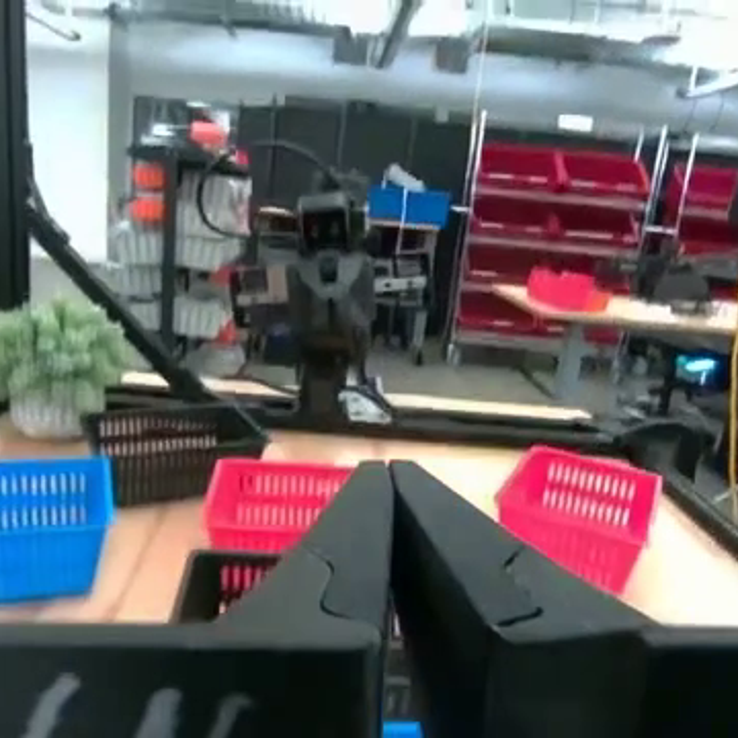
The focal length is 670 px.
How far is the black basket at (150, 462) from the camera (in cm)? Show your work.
True size ~ 13.2 cm
Opposite edges: (110, 459), (267, 442)
Size in the image = sqrt((267 - 110)**2 + (459 - 442)**2) = 158 px
Distance = focal length * true size / size in the image = 670 * 13.2 / 158 = 56.0 cm
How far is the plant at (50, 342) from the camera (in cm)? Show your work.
True size ~ 10.3 cm
Opposite edges: (42, 401), (57, 297)
Size in the image = sqrt((57 - 42)**2 + (401 - 297)**2) = 105 px
Distance = focal length * true size / size in the image = 670 * 10.3 / 105 = 65.7 cm
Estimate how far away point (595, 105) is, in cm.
459.8
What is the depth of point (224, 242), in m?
2.742
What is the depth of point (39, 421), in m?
0.657
